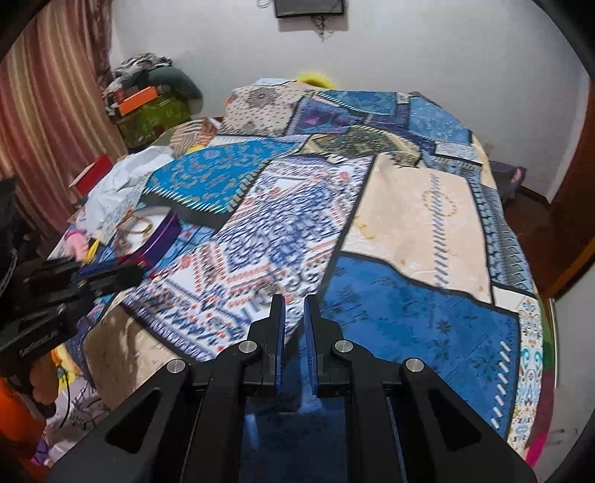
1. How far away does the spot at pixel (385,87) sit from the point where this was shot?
106.2 cm
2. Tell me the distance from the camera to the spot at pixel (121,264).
13.2 cm
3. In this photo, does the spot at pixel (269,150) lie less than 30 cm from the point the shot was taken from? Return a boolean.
false
